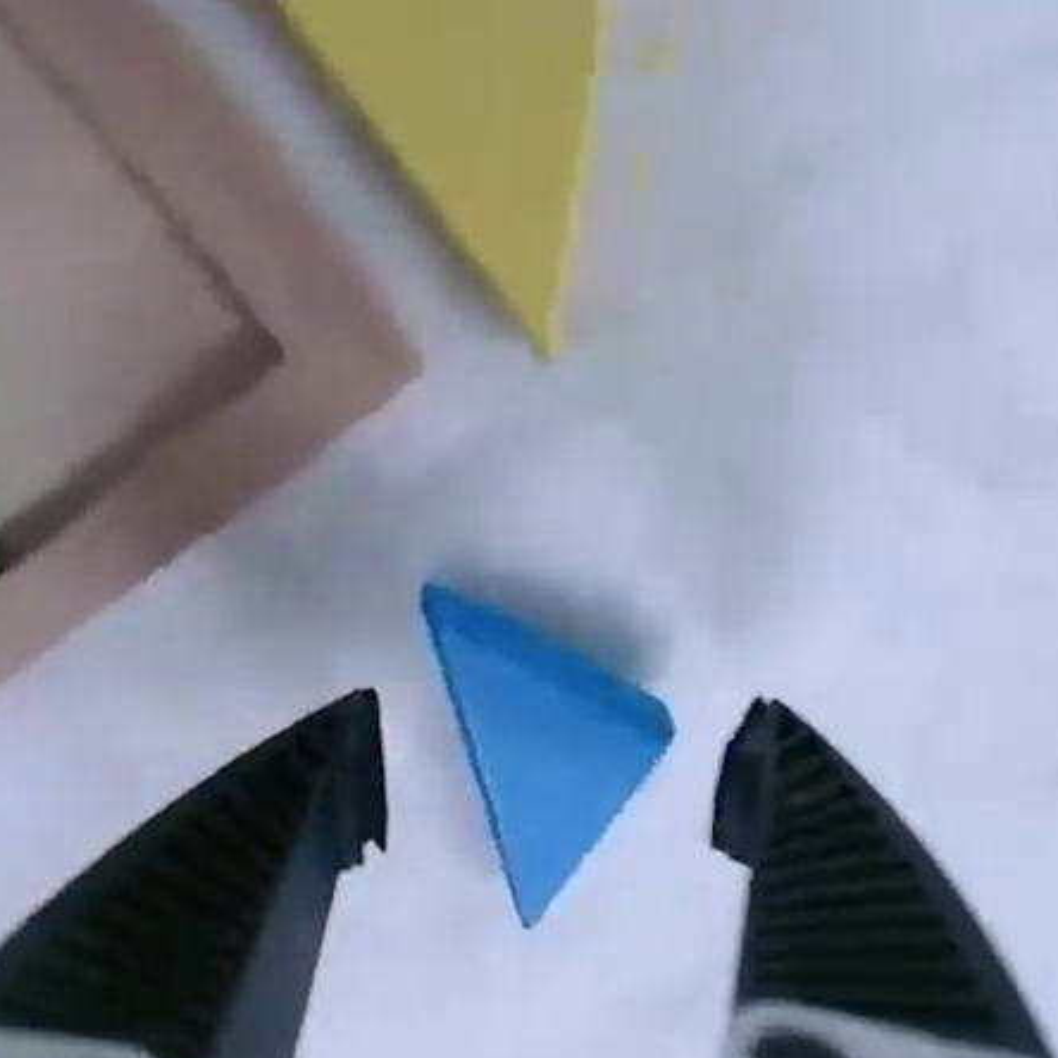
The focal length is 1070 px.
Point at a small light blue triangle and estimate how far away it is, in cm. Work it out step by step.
Position in the image: (546, 730)
Endpoints: (467, 759), (658, 698)
Size in the image = √((658 - 467)² + (759 - 698)²) = 201 px
Actual size ≈ 2.4 cm
Distance = focal length · actual size / size in the image = 1070 · 2.4 / 201 = 12.8 cm
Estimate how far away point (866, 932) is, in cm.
8.8
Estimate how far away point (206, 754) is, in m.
0.136
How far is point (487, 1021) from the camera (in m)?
0.155
